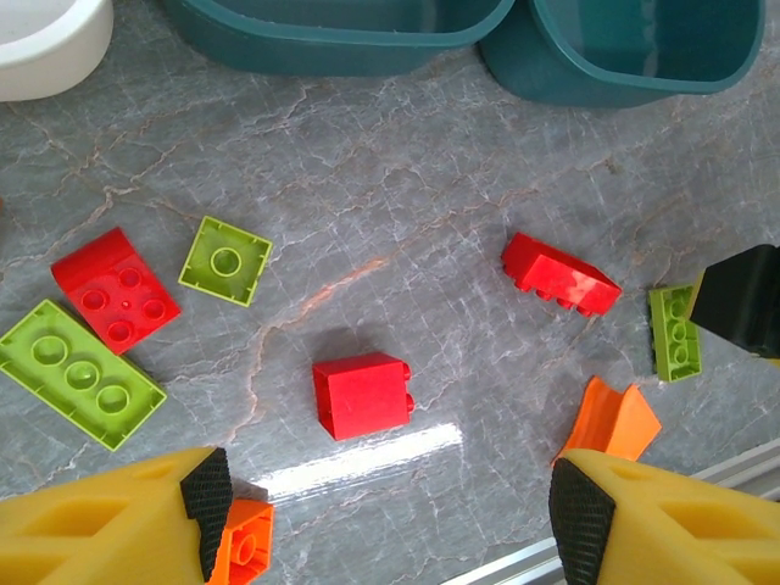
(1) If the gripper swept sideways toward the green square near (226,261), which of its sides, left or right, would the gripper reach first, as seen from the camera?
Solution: right
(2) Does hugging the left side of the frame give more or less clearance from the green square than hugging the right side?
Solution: less
